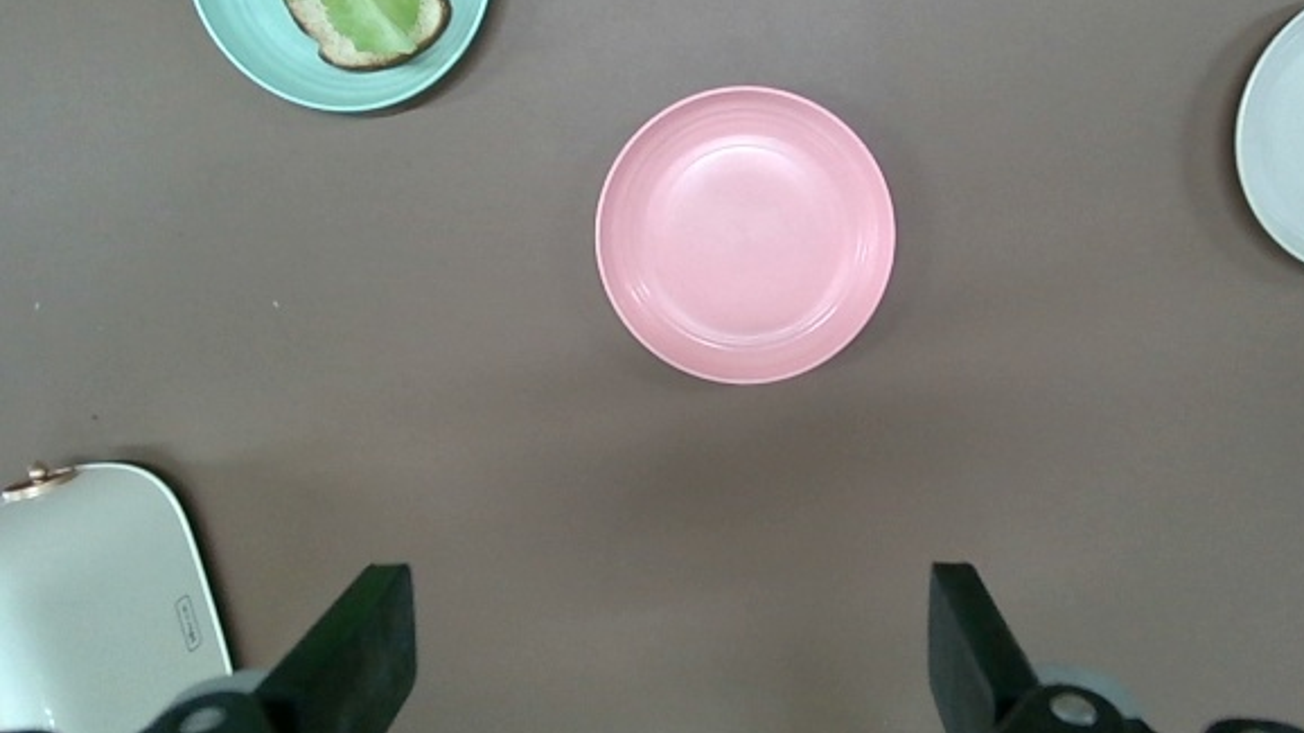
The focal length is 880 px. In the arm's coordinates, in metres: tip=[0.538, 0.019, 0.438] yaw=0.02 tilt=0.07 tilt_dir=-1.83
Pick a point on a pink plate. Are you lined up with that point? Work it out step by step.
Pink plate: at (747, 233)
Going straight down, the gripper lands at: (726, 244)
Error right in the picture ≈ 0.014 m
Error up in the picture ≈ 0.008 m
Picture right, in the arm's axes = (cos(yaw), sin(yaw)) = (cos(0.02), sin(0.02)) = (1.000, 0.020)
Picture up, in the arm's axes = (-sin(yaw), cos(yaw)) = (-0.020, 1.000)
Move = error right * picture right + error up * picture up = 0.014 * (1.000, 0.020) + 0.008 * (-0.020, 1.000) = (0.014, 0.008) m
Goal = tip + move = (0.538, 0.019) + (0.014, 0.008) = (0.552, 0.027) m
Length of the move = sqrt(0.014^2 + 0.008^2) = 0.016 m
Lined up (within 0.02 m)? 0.016 < 0.02, so yes
